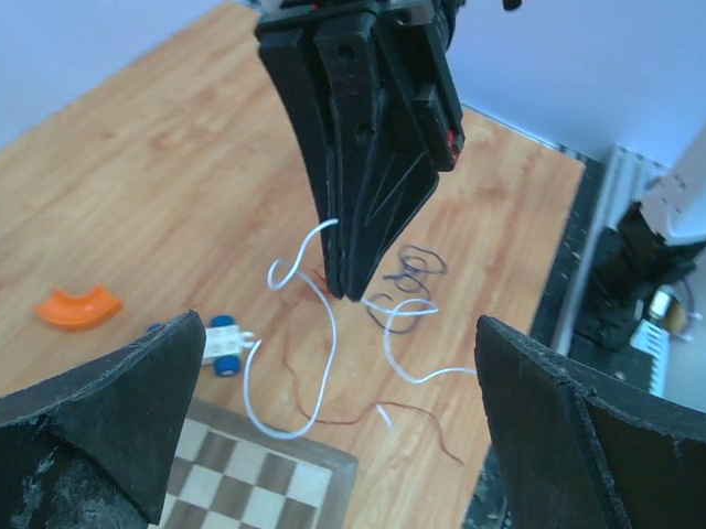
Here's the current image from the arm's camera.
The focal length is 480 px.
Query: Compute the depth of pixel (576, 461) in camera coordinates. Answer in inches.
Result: 3.4
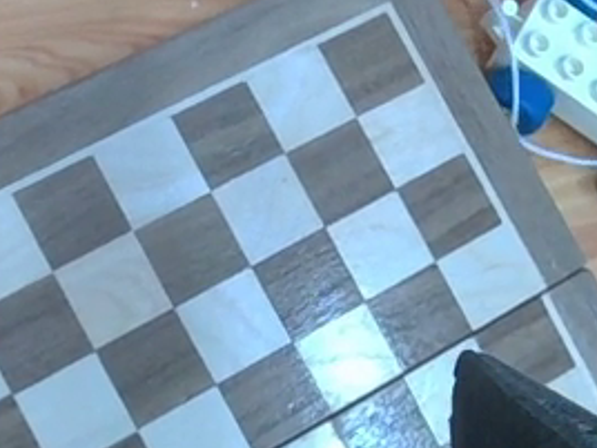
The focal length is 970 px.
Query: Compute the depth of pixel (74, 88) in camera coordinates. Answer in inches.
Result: 13.0
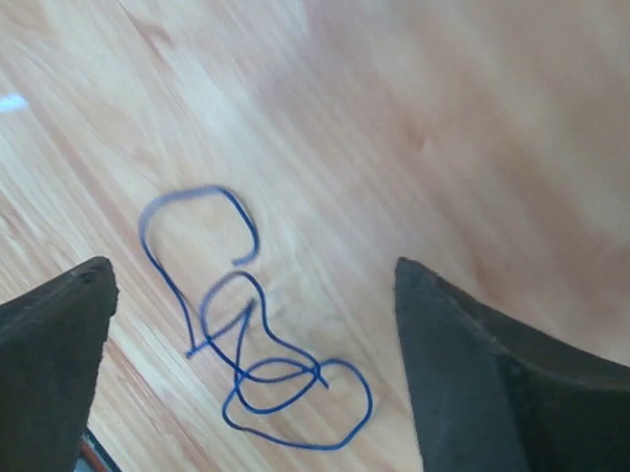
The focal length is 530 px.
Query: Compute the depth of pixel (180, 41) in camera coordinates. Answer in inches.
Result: 8.0
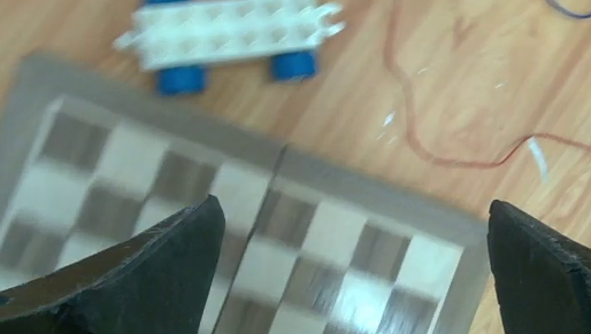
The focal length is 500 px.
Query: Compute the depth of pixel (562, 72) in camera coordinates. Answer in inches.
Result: 12.5
